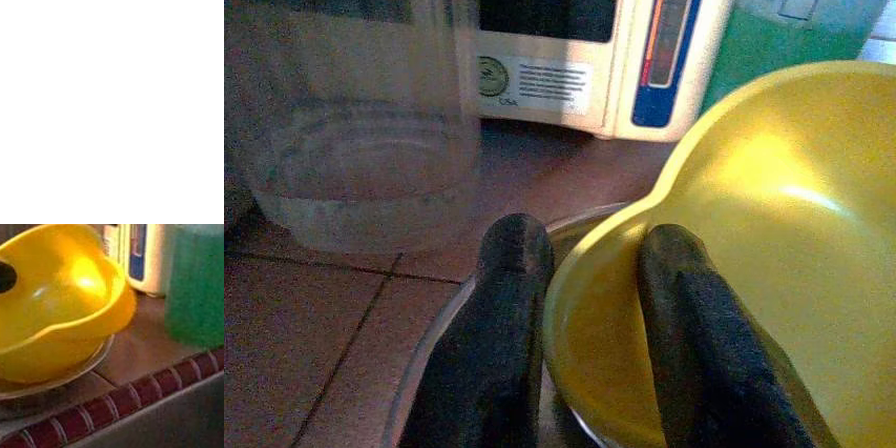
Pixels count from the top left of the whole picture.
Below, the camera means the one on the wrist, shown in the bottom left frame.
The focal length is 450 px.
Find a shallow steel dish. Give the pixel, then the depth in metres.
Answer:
[1,394], 0.251 metres

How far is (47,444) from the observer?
248mm

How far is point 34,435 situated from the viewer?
0.247 metres

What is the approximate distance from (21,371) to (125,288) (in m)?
0.074

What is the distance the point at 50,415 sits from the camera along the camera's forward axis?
0.854 ft

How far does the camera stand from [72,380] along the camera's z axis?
0.868ft

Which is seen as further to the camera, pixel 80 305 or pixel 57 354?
pixel 80 305

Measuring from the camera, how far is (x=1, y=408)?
0.252 metres

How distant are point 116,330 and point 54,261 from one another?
3.67 inches

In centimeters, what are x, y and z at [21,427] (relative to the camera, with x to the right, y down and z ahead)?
(-5.3, 5.3, 25.0)

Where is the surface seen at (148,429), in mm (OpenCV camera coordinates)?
(24, 64, 298)

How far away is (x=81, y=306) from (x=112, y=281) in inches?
1.62

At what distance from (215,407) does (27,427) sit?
0.159m

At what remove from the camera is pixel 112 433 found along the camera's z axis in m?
0.276

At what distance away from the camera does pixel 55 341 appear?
0.233m

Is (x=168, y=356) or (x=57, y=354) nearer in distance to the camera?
(x=57, y=354)

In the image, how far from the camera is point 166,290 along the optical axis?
1.209ft
